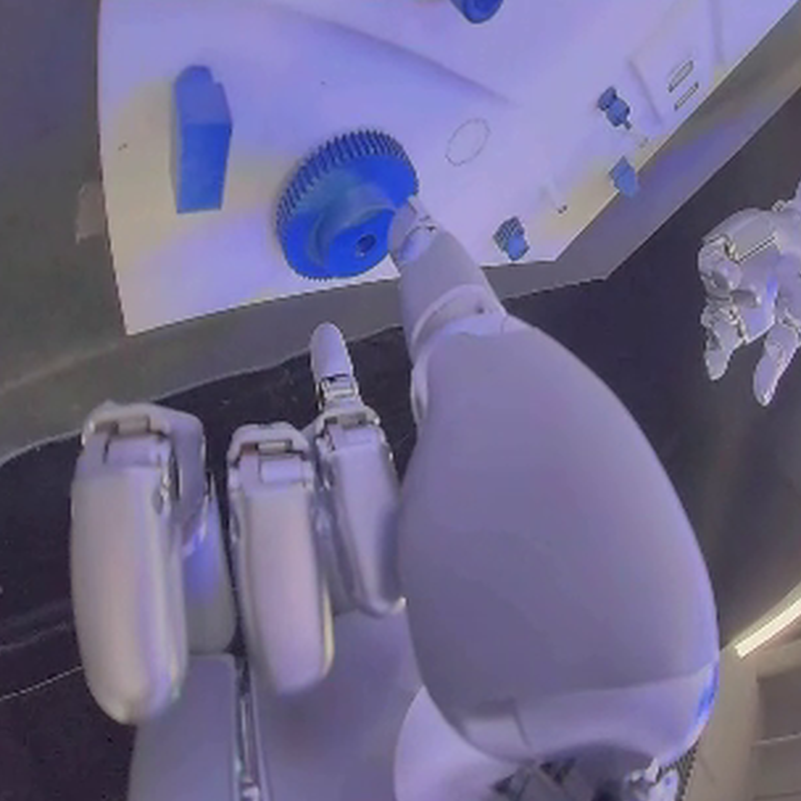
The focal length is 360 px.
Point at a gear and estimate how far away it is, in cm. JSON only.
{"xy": [349, 201], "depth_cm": 12.2}
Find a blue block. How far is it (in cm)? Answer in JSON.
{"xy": [201, 138], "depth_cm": 6.2}
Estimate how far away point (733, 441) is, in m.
0.855
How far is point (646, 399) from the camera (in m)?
1.004
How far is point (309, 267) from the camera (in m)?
0.144
